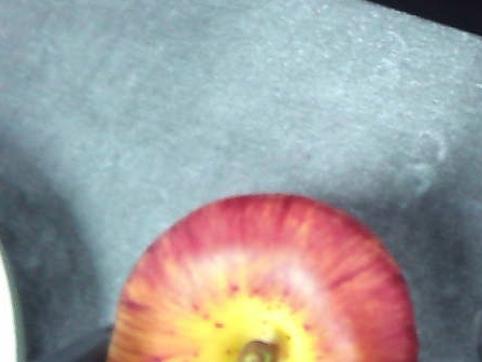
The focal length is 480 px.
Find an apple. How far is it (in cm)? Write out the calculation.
Pixel: (261, 347)
Edges: (110, 343), (417, 343)
Apparent span = 417 - 110 = 307 px
Actual span ≈ 6.2 cm
Depth = focal length * actual span / apparent span = 480 * 6.2 / 307 = 9.7 cm
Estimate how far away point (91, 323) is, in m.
0.163
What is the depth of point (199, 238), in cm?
9.8
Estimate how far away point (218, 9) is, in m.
0.182
